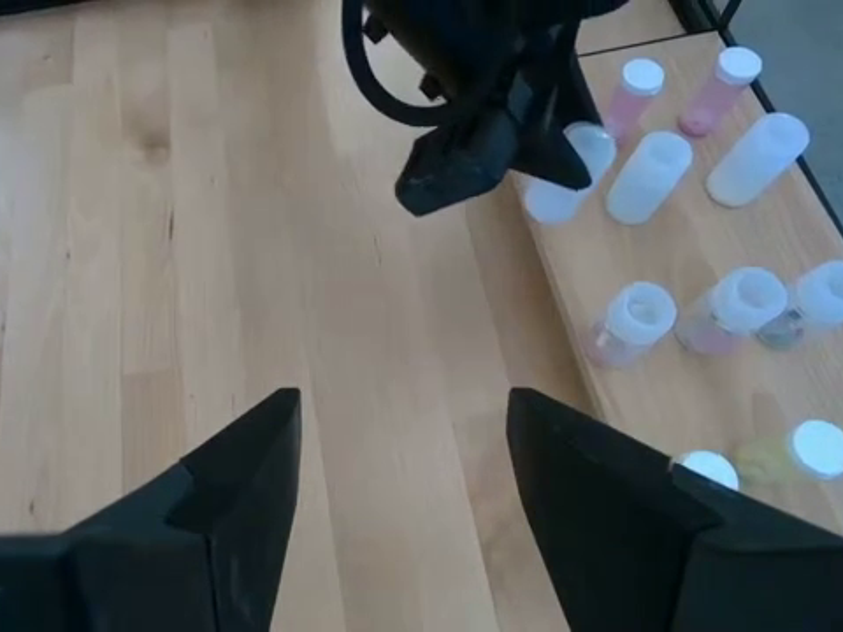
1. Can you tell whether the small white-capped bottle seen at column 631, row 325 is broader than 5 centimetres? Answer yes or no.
no
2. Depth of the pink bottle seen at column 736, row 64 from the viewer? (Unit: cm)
36.8 centimetres, roughly.
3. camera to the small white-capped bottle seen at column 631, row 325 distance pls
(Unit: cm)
About 30.9 centimetres from the camera.
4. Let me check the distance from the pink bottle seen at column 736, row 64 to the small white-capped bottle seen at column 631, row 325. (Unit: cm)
I get 20.6 centimetres.
